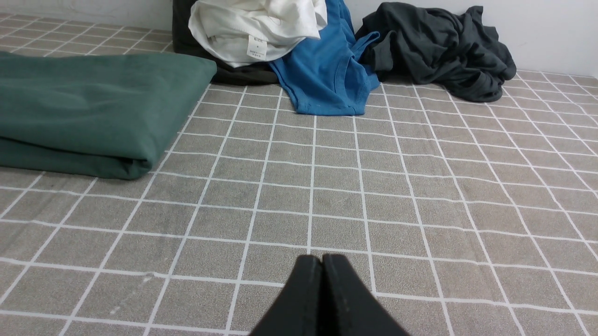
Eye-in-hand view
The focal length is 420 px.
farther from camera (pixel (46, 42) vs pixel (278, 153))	Pixel (46, 42)
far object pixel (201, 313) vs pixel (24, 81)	Pixel (24, 81)
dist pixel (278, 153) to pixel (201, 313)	8 inches
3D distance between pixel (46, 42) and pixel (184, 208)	18 inches
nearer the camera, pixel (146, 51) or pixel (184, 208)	Pixel (184, 208)
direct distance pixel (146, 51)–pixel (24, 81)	9 inches
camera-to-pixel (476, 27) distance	25 inches
